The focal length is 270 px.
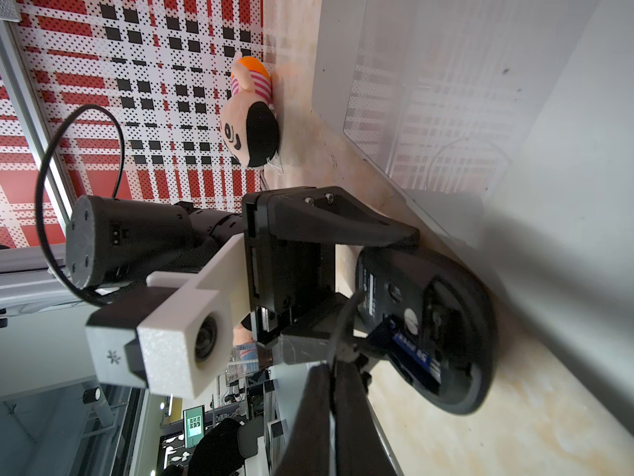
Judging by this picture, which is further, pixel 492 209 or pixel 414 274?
pixel 414 274

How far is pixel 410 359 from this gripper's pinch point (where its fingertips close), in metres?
0.044

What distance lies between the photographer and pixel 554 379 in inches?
3.43

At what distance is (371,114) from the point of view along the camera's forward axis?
0.570ft

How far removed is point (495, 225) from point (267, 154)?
423mm

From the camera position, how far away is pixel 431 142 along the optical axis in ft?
0.406

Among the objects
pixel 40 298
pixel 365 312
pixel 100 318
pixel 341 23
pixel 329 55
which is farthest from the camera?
pixel 40 298

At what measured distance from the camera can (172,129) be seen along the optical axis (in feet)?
2.029

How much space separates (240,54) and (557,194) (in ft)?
2.215

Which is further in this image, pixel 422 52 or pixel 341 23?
pixel 341 23

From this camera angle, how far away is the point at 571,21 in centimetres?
6.8

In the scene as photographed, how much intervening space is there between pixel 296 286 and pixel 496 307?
0.390 feet

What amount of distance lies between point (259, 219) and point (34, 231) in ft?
2.444

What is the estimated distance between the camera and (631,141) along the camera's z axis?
0.191 feet

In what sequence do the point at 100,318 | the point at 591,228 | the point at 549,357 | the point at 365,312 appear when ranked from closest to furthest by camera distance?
the point at 591,228 → the point at 549,357 → the point at 100,318 → the point at 365,312

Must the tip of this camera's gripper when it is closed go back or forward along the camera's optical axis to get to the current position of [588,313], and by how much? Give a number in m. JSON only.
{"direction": "back", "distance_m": 0.025}

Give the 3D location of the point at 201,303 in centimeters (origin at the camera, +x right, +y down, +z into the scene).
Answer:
(-4.9, 2.6, 11.7)

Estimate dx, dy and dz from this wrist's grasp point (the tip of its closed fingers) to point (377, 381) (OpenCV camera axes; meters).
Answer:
(0.041, 0.053, 0.108)

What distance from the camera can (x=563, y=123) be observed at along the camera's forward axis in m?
0.071

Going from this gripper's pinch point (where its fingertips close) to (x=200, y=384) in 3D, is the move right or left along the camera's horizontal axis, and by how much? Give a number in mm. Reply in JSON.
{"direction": "left", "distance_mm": 53}

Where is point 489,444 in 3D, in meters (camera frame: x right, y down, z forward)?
(0.075, 0.084, 0.114)

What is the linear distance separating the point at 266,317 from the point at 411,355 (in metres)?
0.102

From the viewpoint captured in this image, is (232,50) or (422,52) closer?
(422,52)

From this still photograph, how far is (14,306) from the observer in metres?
0.325

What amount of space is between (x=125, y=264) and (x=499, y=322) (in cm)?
21.3

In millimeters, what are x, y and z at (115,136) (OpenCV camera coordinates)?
(-429, -202, 589)

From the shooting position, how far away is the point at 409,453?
0.171m
